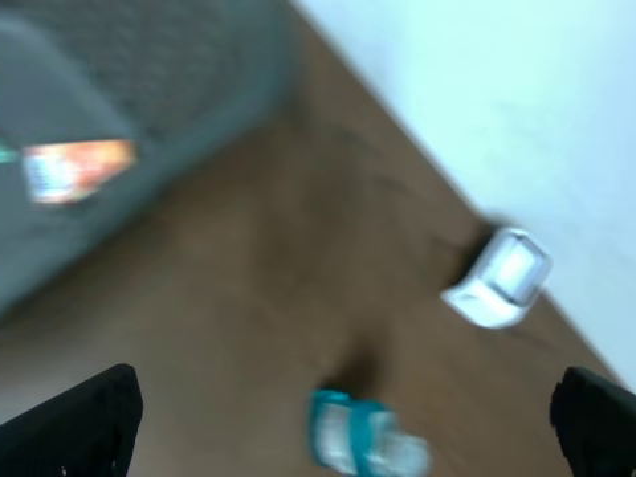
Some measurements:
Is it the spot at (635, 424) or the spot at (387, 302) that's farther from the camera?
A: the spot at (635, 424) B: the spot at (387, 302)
B
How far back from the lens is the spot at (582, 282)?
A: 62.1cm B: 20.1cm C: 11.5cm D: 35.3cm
A
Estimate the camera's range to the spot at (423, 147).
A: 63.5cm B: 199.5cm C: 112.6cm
A
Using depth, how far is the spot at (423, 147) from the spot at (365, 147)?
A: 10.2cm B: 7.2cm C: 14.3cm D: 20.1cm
A
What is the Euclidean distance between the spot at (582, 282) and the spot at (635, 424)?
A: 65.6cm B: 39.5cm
A
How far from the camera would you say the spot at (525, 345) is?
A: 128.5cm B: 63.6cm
B
